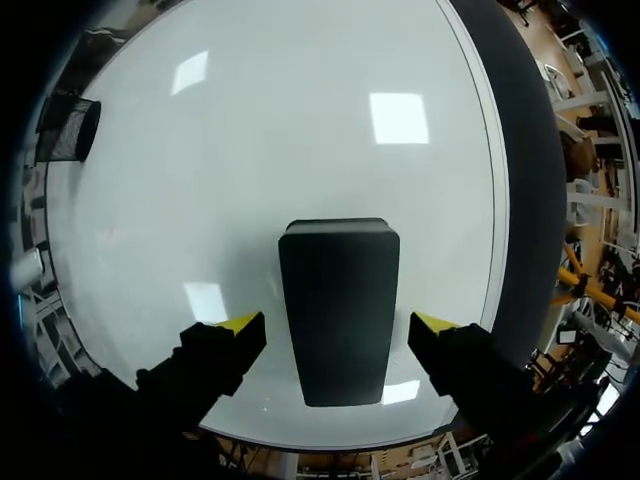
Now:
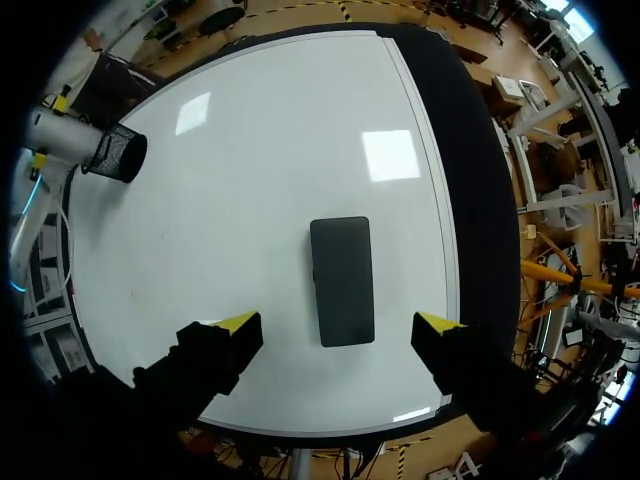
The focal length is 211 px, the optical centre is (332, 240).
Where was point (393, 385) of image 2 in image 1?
[403, 404]
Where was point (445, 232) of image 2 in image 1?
[496, 228]
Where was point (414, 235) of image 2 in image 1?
[459, 230]
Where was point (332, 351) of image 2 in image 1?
hidden
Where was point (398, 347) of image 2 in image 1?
[416, 370]
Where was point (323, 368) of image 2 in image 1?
hidden
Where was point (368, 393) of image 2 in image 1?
[374, 411]
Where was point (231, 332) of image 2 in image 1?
on the gripper
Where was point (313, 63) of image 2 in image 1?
out of view
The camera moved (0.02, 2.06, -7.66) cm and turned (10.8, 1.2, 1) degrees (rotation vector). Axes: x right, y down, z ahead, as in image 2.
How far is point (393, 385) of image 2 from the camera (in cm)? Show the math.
Same point in image 1: (403, 404)
Lens distortion: too large to triangulate
Estimated depth ≈ 20.4 cm
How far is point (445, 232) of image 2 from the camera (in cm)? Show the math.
Same point in image 1: (496, 228)
Lens distortion: too large to triangulate
Estimated depth ≈ 20.1 cm
